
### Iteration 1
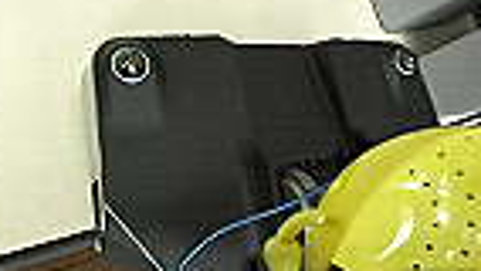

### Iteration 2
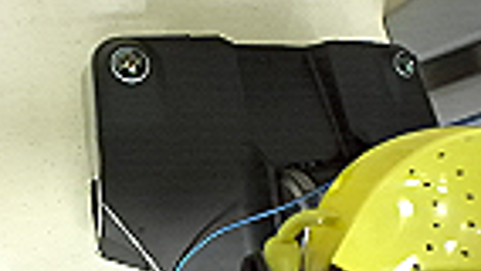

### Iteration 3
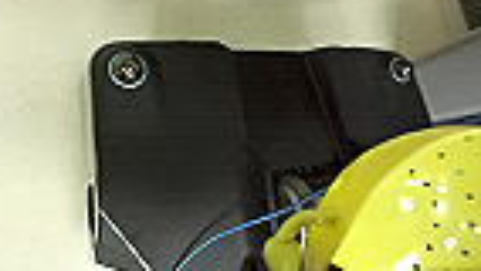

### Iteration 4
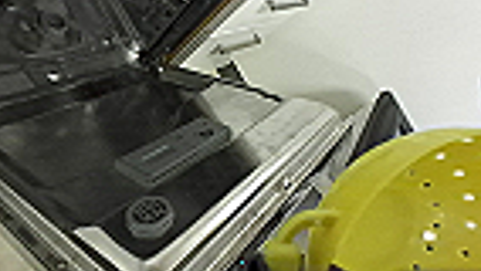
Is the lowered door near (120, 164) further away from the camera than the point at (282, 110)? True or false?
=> False
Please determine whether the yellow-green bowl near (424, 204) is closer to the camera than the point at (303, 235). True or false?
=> False
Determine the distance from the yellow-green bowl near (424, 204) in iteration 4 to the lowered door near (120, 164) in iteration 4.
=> About 39.0 centimetres
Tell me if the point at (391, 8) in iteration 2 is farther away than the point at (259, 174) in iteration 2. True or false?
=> True
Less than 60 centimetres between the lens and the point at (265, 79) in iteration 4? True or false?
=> False
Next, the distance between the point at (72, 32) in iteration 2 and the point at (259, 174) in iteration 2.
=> About 57.3 centimetres
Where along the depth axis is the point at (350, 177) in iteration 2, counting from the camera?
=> About 14.6 centimetres
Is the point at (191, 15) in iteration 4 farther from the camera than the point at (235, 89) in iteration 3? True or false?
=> True
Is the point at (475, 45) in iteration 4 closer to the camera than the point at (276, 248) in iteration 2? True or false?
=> False
